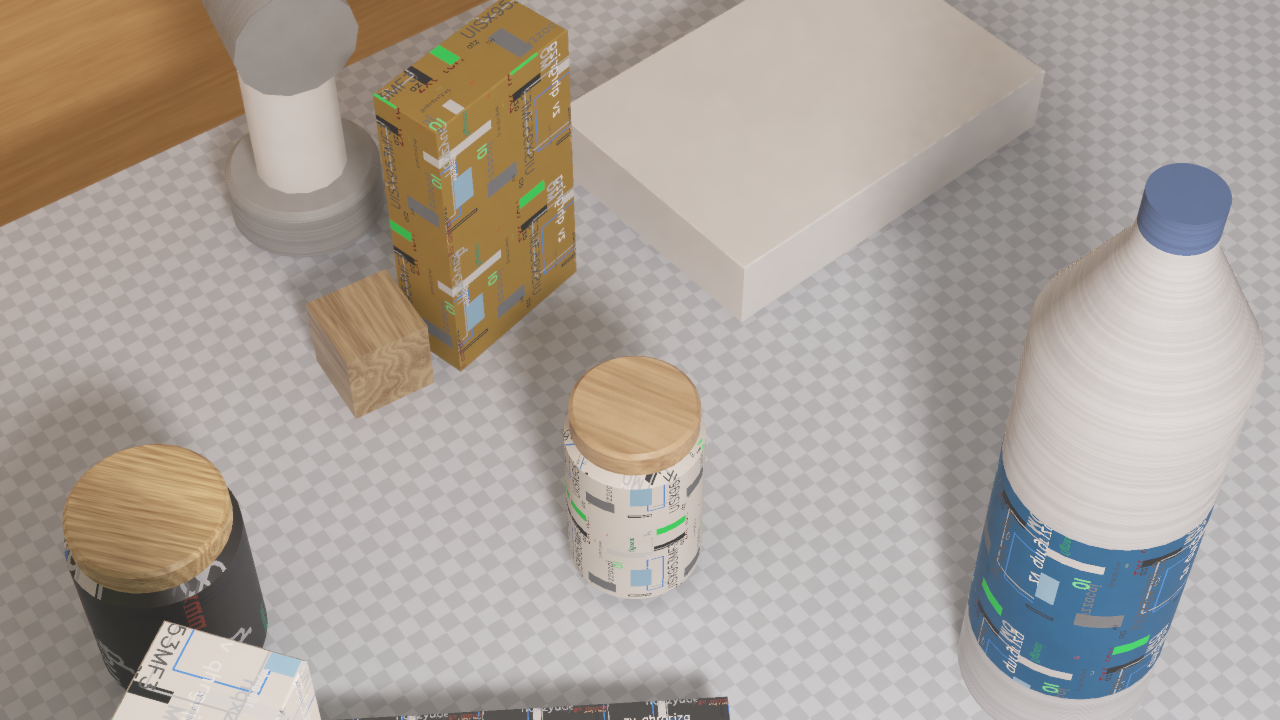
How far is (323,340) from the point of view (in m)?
1.051

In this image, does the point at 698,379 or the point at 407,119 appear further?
the point at 698,379

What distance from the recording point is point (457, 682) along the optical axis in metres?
0.964

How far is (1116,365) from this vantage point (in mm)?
759

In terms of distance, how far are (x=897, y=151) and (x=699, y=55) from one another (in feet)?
0.423

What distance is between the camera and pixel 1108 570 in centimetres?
83.5

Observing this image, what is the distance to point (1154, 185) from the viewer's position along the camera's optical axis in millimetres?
734

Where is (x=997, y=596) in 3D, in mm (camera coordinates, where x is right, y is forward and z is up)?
(152, 893, -101)

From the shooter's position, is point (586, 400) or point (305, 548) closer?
point (586, 400)

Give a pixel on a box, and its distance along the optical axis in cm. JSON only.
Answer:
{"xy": [481, 177], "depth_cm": 99.8}

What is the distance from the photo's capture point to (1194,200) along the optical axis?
729 mm

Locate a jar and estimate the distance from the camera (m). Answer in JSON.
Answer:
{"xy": [159, 553], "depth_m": 0.883}

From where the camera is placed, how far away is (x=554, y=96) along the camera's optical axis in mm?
1013

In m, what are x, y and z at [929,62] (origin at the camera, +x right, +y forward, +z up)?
(0.161, 1.166, 0.165)

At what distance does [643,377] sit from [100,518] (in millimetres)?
242

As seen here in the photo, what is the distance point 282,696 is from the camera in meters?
0.663

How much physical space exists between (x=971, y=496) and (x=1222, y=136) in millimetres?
302

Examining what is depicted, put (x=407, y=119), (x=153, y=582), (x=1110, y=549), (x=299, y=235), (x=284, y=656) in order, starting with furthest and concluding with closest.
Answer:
(x=299, y=235) → (x=407, y=119) → (x=153, y=582) → (x=1110, y=549) → (x=284, y=656)

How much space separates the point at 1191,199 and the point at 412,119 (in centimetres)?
37.5
